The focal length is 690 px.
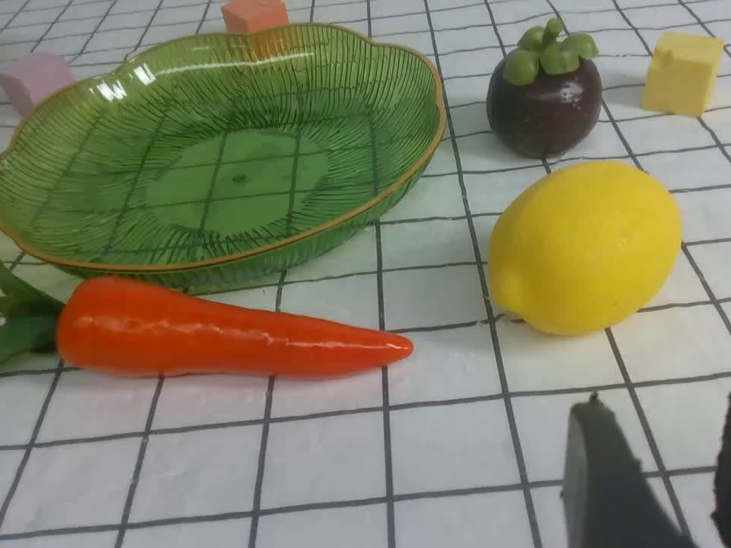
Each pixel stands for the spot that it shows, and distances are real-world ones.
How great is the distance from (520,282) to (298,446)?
0.350 ft

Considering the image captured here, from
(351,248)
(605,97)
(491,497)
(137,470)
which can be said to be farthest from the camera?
(605,97)

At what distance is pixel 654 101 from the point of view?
1.367 ft

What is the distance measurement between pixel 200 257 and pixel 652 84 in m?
0.283

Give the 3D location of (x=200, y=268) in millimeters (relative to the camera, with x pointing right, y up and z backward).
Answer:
(-71, 2, -304)

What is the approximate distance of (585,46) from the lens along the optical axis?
365 millimetres

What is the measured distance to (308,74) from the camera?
480 millimetres

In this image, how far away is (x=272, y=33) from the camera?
1.581 ft

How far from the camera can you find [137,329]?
28.5cm

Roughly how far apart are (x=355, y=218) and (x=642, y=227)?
0.410 ft

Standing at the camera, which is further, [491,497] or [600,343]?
[600,343]

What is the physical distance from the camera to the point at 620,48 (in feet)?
1.594

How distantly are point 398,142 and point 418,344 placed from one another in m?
0.161

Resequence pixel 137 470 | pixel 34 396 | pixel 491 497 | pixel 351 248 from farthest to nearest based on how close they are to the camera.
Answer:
pixel 351 248 → pixel 34 396 → pixel 137 470 → pixel 491 497

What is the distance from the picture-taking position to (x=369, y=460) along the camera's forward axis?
10.20 inches

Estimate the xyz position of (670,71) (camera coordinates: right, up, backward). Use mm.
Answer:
(179, 119, -401)

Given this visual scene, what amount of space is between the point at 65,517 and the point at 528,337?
0.635 feet

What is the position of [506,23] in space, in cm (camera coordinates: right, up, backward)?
(11.1, 19.7, -54.3)

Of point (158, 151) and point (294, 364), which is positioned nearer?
point (294, 364)

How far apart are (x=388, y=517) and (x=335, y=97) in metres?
0.308

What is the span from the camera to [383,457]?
260 mm

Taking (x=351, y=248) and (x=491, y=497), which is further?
(x=351, y=248)

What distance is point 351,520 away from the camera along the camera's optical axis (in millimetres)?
242
